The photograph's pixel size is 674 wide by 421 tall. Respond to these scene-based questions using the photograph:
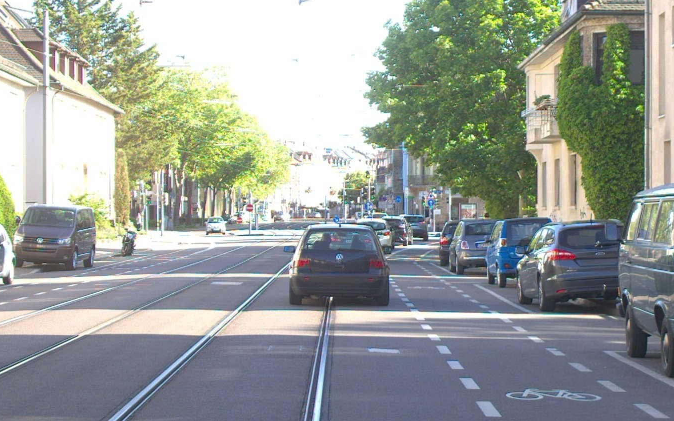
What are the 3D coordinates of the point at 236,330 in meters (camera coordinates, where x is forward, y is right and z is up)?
(23.30, -1.37, -1.62)

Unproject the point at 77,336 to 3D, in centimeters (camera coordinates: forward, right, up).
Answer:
(2173, -330, -159)

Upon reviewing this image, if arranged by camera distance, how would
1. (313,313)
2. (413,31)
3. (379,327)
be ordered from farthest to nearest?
(413,31), (313,313), (379,327)

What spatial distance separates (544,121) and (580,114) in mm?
14066

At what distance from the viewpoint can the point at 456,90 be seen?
6488 centimetres

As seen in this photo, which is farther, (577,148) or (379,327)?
(577,148)

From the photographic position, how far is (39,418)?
510 inches

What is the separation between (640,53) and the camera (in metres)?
45.1

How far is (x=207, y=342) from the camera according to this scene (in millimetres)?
21021

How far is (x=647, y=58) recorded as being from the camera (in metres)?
45.2

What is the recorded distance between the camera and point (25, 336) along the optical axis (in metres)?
21.7

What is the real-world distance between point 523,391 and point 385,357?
3674 mm

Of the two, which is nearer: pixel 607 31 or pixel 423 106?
pixel 607 31

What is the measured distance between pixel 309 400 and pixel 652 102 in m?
31.9

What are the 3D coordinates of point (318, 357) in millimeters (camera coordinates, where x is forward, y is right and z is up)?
(18696, -207, -1596)

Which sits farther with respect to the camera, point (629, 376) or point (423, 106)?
point (423, 106)

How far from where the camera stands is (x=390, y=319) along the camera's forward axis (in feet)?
84.8

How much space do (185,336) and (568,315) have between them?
837 centimetres

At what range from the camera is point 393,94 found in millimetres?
66201

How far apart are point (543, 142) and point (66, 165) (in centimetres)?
2723

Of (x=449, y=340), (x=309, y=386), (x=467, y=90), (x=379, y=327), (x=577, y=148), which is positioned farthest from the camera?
(x=467, y=90)

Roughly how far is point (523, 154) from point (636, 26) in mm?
16340

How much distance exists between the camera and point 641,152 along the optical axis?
45229 millimetres
